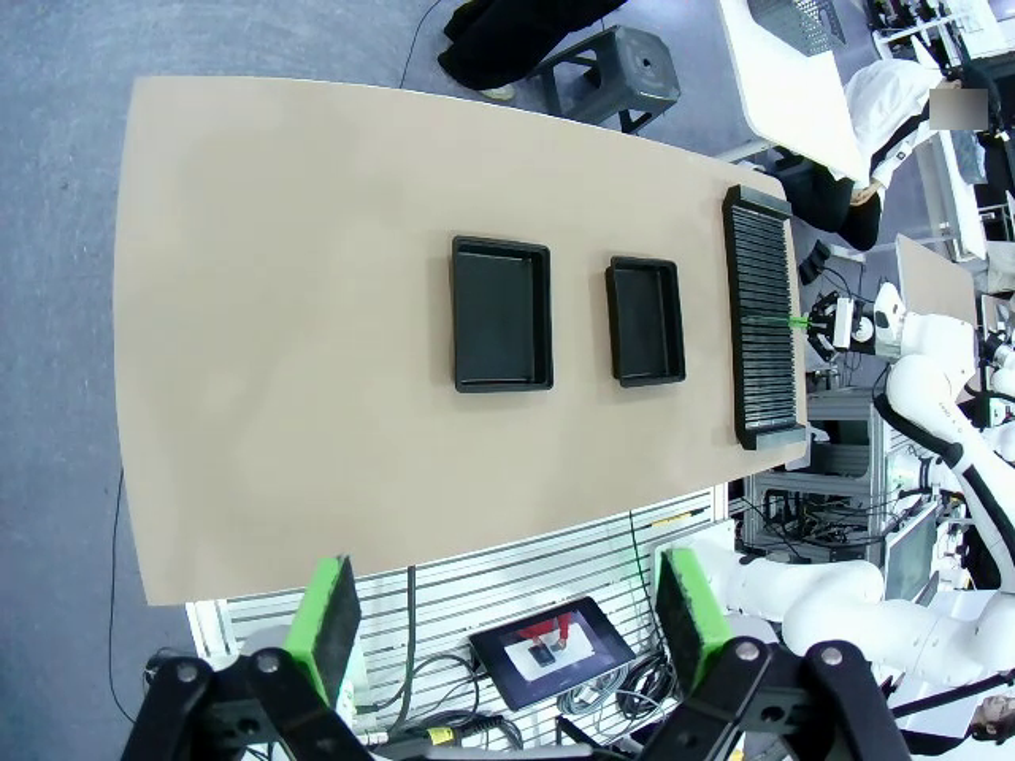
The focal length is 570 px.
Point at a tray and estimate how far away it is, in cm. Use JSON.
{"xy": [498, 276], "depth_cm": 72.7}
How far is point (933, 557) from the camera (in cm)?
197.0
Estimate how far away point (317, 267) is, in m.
0.61
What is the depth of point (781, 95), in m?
1.13
